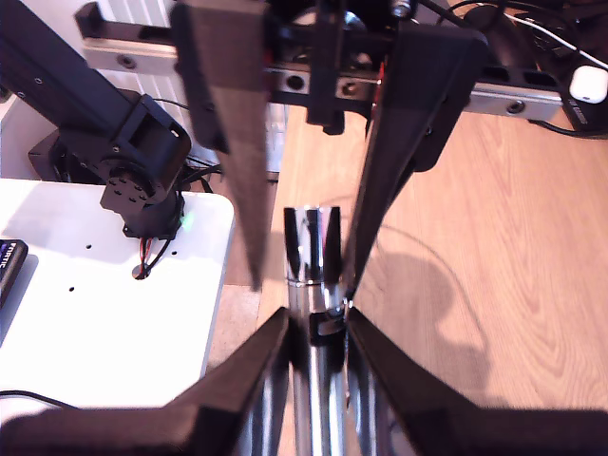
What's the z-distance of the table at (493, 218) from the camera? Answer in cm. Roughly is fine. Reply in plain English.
Somewhere near 50cm.
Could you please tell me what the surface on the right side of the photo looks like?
Light brown wood grain.
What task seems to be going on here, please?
A robot gripper seems to be handling a shiny metallic cylindrical object.
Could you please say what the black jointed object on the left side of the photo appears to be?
It appears to be part of a robot arm.
